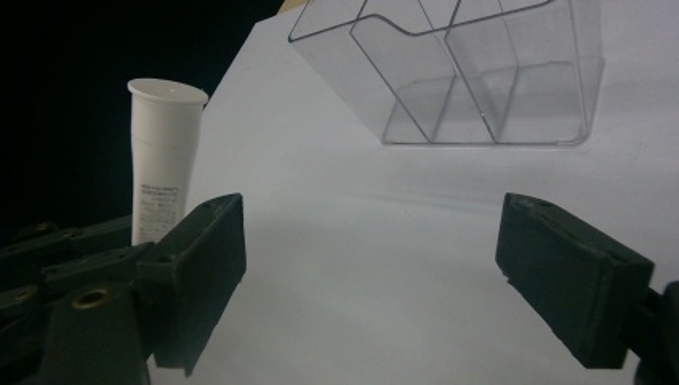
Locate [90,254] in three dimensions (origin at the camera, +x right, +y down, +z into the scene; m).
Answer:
(-0.121, 0.030, 0.168)

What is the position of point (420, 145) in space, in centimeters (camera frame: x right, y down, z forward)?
(5.4, -3.1, 23.3)

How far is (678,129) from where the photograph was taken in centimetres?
15.0

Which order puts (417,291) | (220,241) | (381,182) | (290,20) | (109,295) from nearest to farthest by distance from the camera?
1. (109,295)
2. (220,241)
3. (417,291)
4. (381,182)
5. (290,20)

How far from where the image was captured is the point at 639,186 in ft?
0.486

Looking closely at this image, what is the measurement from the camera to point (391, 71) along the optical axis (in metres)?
0.175

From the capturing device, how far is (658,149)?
150 mm

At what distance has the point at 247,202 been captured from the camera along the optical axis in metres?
0.324

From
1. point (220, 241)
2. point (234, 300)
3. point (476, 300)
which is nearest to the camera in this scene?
point (220, 241)

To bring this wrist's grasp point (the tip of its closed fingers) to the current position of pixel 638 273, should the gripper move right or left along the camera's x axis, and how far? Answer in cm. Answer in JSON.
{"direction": "right", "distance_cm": 3.9}

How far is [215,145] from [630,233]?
39.7 cm

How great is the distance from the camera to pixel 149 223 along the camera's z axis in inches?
5.87

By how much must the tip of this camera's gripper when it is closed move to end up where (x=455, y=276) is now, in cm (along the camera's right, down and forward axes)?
(5.1, 3.7, 6.5)

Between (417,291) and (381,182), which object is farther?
(381,182)

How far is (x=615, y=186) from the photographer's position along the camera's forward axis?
0.153m

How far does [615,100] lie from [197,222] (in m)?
0.198

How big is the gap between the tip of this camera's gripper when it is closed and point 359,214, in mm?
124

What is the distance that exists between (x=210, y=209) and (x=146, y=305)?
0.099ft

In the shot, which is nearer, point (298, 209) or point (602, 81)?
point (602, 81)

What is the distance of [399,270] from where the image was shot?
19.8cm

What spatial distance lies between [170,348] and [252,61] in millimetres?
472

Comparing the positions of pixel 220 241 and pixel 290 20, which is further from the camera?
pixel 290 20

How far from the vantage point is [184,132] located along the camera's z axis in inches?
5.42

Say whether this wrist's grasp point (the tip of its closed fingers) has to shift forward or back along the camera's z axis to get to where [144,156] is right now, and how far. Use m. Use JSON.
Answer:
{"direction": "forward", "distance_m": 0.025}

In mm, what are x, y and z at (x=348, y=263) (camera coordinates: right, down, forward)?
(6, 46, 222)

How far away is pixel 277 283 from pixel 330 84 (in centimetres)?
14.3

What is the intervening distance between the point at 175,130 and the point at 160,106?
1.0cm
